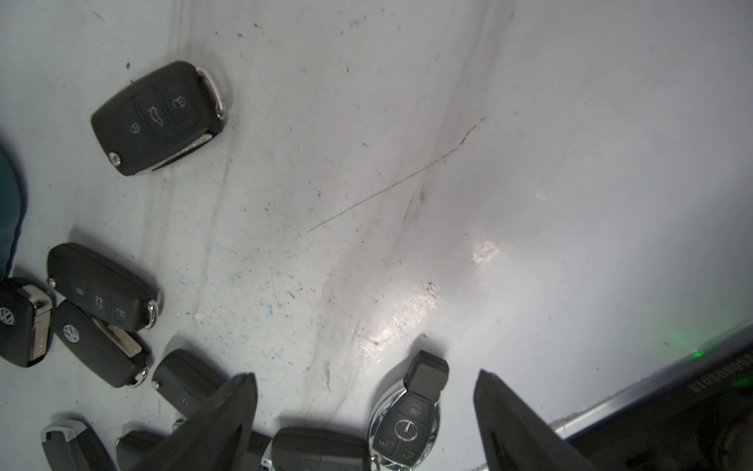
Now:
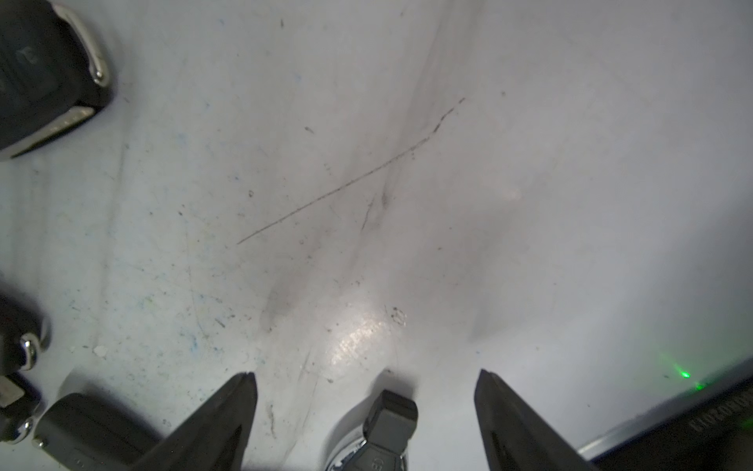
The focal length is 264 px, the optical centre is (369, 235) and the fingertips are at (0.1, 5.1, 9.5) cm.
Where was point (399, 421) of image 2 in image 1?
[434, 373]
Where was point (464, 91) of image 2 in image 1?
[485, 112]
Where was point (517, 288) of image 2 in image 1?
[530, 266]
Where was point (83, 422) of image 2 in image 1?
[188, 369]
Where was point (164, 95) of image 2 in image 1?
[260, 123]
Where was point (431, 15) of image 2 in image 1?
[459, 58]
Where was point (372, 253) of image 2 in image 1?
[412, 238]
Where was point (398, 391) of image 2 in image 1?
[432, 352]
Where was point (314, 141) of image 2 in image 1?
[368, 153]
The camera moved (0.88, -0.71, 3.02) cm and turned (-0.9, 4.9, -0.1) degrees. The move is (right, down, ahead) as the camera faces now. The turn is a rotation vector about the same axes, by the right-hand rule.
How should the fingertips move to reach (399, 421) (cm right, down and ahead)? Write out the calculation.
In image 1: (434, 373)
Lens distortion: small
With the camera's turn undone = (434, 373) rotated by (0.9, -4.9, 0.1) degrees = (410, 366)
Disparity in y = 366 - 421 = -55 px
Pixels from centre = 366 - 235 = 131 px
Depth = (focal length × move down - pixels from centre × move ahead) / disparity = (264 × (-0.71) - 131 × 3.02) / (-55) = (-187.44 - 395.62) / (-55) = -583.06 / (-55) = 10.6 cm
Right of the camera ≈ 1.2 cm
Down from the camera ≈ 7.0 cm
Offset = (right, down, depth) - fingertips = (1.2, 7.0, 10.6) - (0.1, 5.1, 9.5) = (1.1, 1.9, 1.1) cm
Between the fingers? no
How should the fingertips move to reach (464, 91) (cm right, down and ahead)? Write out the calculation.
In image 1: (485, 112)
Lens distortion: small, but non-square pixels can throw off triangulation
Depth by eye ≈ 8.6 cm
Right of the camera ≈ 3.1 cm
Down from the camera ≈ -4.4 cm
Offset = (right, down, depth) - fingertips = (3.1, -4.4, 8.6) - (0.1, 5.1, 9.5) = (3.0, -9.5, -0.9) cm
Between the fingers? no
